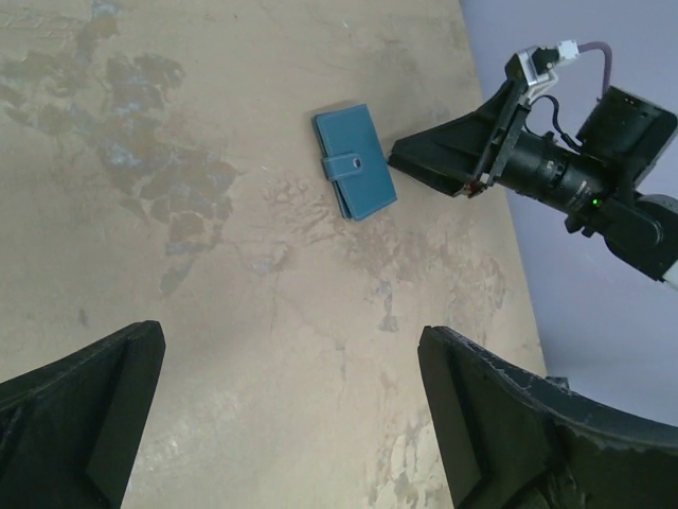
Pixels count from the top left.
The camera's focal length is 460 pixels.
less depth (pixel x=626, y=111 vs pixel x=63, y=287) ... pixel x=63, y=287
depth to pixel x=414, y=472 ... 49.1 cm
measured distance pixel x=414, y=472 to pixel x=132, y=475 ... 31.4 cm
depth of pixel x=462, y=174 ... 43.4 cm
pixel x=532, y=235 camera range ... 77.0 cm
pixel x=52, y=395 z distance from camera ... 8.2 cm
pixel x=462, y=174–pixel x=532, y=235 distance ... 39.6 cm
